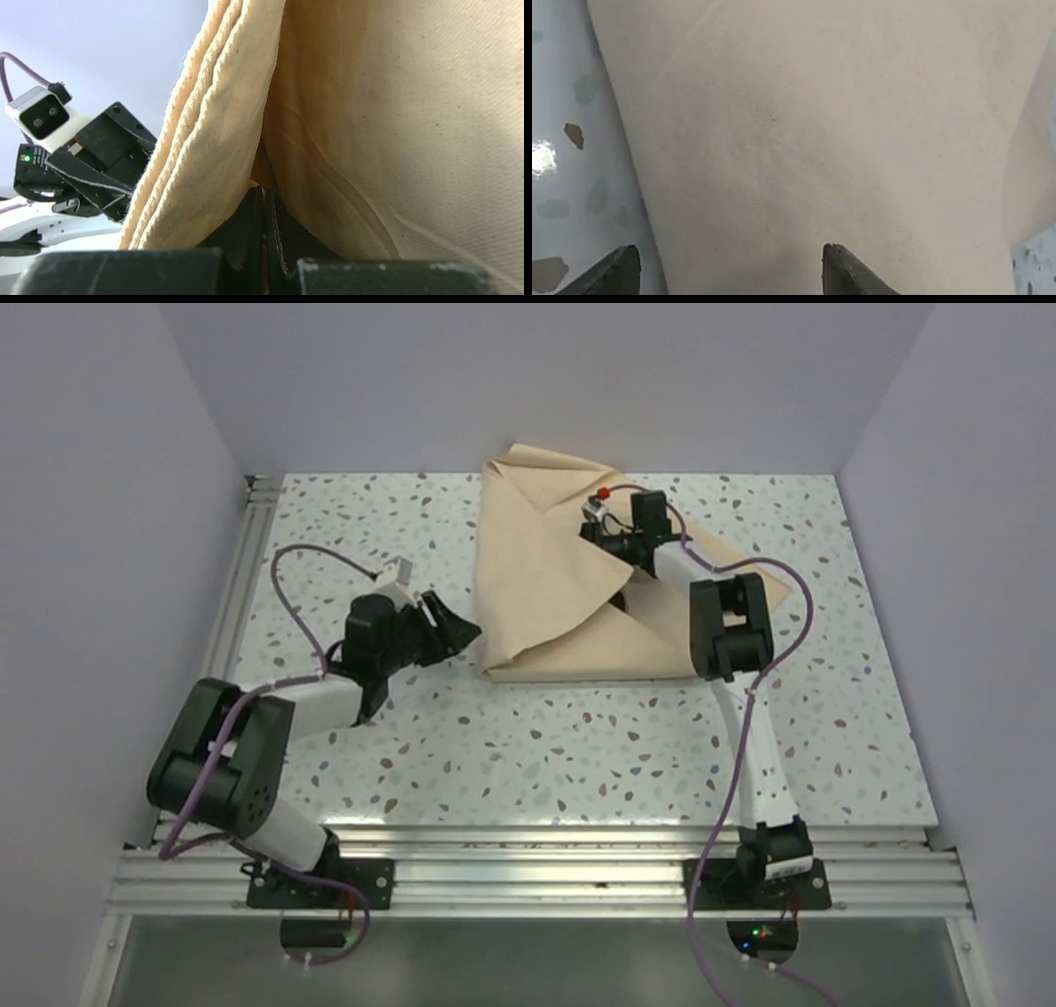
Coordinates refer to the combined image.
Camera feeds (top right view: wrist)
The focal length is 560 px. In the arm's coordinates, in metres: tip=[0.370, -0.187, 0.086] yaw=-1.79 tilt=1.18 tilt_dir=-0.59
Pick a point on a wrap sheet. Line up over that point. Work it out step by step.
Wrap sheet: pixel (811, 69)
Where the gripper would land: (601, 258)
Gap right in the image ≈ 0.044 m
Gap up in the image ≈ 0.065 m
Image right, in the arm's axes = (cos(yaw), sin(yaw)) = (cos(-1.79), sin(-1.79)) = (-0.217, -0.976)
Image up, in the arm's axes = (-sin(yaw), cos(yaw)) = (0.976, -0.217)
Move = gap right · image right + gap up · image up = 0.044 · (-0.217, -0.976) + 0.065 · (0.976, -0.217) = (0.054, -0.057) m
New position = tip + move = (0.370, -0.187) + (0.054, -0.057) = (0.424, -0.244) m
Length of the move = √(0.054² + (-0.057)²) = 0.079 m
Lined up before the move (within 0.02 m)? 0.079 ≥ 0.02, so no
